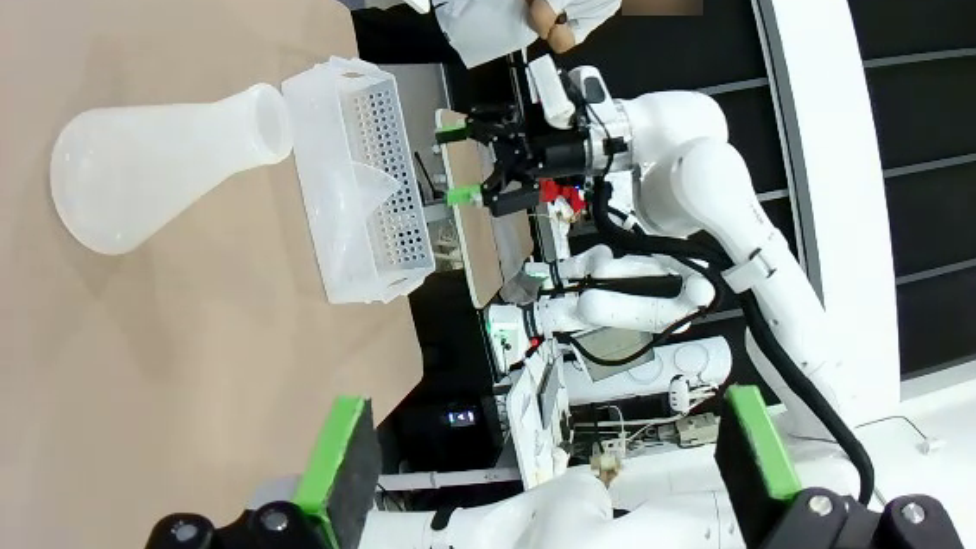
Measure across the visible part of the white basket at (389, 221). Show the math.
Actual size ~ 29.0 cm
Edges: (331, 57), (384, 301)
Apparent size = sqrt((384 - 331)**2 + (301 - 57)**2) = 250 px
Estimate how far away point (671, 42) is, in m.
4.57
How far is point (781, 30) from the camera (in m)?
4.18
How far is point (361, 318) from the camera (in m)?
0.77
